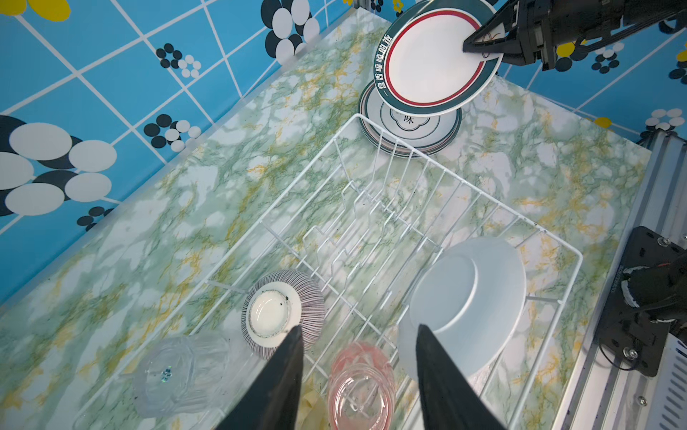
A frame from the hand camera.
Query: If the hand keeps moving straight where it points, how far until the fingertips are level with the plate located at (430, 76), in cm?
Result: 34.9 cm in the pointing direction.
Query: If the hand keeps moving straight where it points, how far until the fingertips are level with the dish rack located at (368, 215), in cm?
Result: 30.1 cm in the pointing direction.
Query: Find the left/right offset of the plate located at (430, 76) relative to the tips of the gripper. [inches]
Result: Something like 4.6 in to the right.
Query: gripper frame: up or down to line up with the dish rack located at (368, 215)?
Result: It's down in the gripper's frame.
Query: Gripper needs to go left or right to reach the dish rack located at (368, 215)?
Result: Right for the dish rack located at (368, 215).
